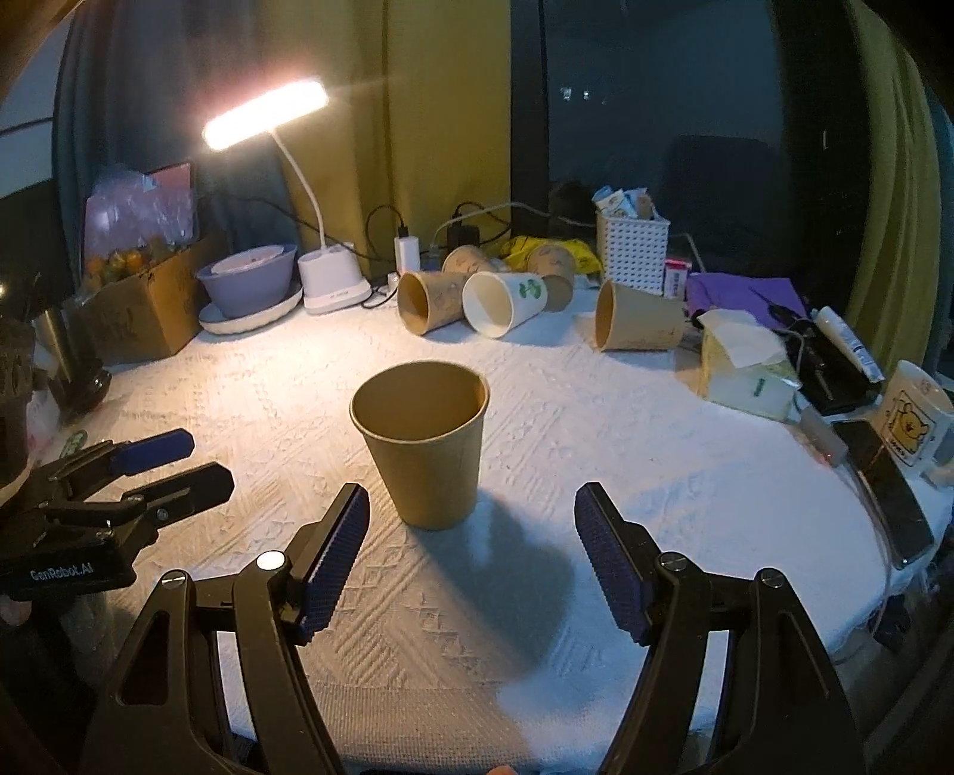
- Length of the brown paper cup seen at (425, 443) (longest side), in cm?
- roughly 8.9 cm
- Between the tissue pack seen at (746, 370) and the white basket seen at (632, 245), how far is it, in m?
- roughly 0.292 m
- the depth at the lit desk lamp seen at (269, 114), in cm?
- roughly 27.8 cm
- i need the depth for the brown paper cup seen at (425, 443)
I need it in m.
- roughly 0.152 m
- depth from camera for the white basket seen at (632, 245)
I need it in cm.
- roughly 46.7 cm
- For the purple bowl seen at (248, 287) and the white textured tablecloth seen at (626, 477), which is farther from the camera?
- the purple bowl
